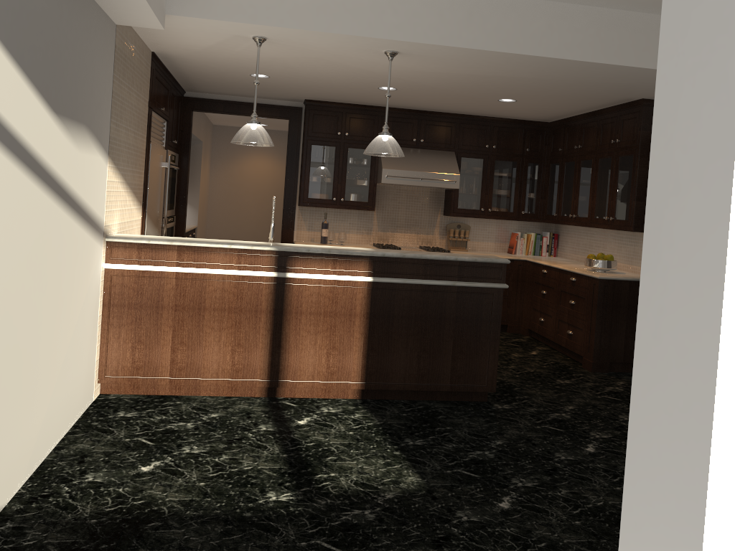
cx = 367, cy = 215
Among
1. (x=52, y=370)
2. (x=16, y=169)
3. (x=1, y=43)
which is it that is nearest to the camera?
(x=1, y=43)

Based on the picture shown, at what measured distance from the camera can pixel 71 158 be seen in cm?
340

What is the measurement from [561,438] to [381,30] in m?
2.99

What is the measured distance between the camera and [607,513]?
3.12 metres

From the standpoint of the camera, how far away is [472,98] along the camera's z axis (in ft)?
21.6

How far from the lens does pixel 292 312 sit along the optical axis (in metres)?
4.48

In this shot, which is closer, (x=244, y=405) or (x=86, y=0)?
(x=86, y=0)

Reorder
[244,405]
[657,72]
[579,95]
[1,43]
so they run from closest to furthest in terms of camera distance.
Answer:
[657,72], [1,43], [244,405], [579,95]

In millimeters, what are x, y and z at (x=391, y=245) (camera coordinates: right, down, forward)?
(288, 360, 7588)

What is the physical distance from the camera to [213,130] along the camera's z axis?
11.0m

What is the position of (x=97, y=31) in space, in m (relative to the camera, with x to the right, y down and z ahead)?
(-1.59, -1.08, 3.72)

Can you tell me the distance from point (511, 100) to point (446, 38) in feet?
7.30

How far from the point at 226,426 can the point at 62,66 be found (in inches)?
89.7

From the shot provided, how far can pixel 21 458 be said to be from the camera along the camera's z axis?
2945mm

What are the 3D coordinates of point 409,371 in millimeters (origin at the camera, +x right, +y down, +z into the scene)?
(306, 1137, 4626)

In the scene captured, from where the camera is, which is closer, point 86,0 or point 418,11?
point 86,0

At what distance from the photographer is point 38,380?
3109 mm

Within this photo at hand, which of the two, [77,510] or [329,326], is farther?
[329,326]

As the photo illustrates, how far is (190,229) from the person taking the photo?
28.5 feet

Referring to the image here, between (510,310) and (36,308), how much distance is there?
5661 millimetres

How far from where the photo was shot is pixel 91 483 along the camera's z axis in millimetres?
3057

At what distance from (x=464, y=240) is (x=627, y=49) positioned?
144 inches

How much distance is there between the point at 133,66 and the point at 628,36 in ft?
12.1
